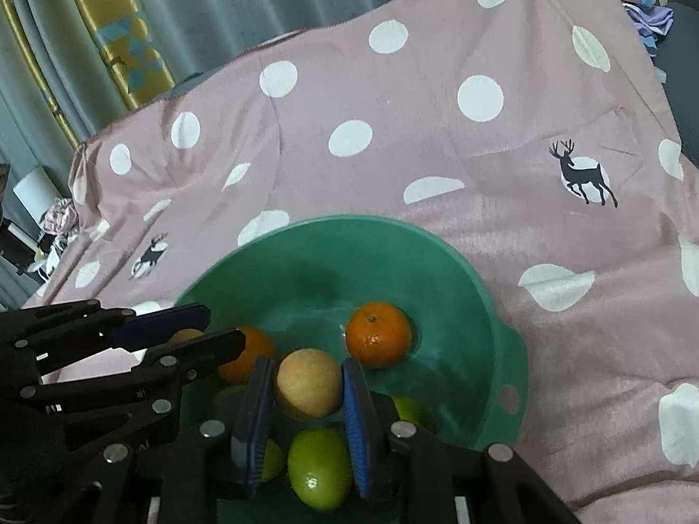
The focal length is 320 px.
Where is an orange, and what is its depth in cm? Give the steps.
Pixel: (380, 336)
Edges: (346, 347), (408, 322)
Span in pixels = √((408 - 346)² + (347 - 322)²) = 67 px
Actual span ≈ 4.2 cm
Distance = focal length × actual span / span in pixels = 320 × 4.2 / 67 = 20.1 cm
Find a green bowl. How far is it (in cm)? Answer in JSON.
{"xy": [295, 283], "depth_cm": 25.0}
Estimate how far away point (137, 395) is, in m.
0.104
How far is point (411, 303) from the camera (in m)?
0.213
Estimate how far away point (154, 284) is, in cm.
38.9
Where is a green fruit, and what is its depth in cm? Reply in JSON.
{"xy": [318, 459], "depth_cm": 15.3}
